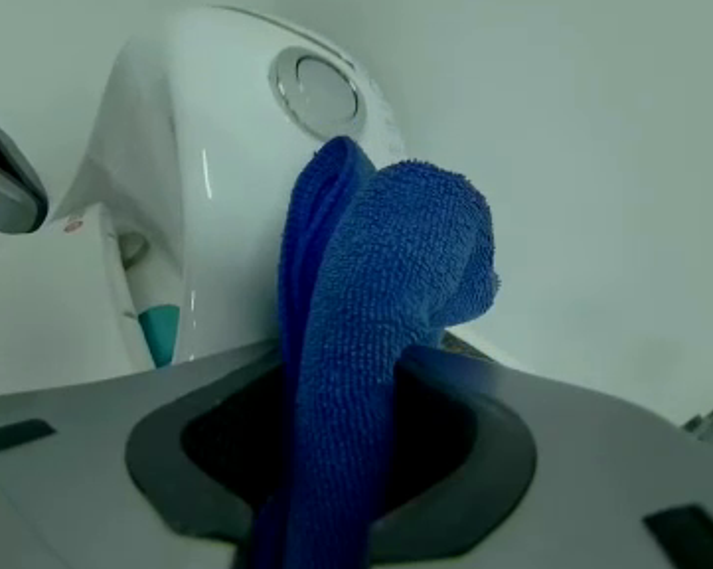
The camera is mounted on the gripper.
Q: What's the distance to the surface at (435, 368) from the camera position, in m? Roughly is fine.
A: roughly 0.08 m
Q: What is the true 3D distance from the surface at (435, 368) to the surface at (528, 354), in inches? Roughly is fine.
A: roughly 19 in
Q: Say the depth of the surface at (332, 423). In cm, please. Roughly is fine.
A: roughly 8 cm
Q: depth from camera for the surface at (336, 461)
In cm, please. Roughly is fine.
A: roughly 8 cm
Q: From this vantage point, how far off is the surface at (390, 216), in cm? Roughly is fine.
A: roughly 9 cm
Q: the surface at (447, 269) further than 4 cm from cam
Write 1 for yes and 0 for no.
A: 1
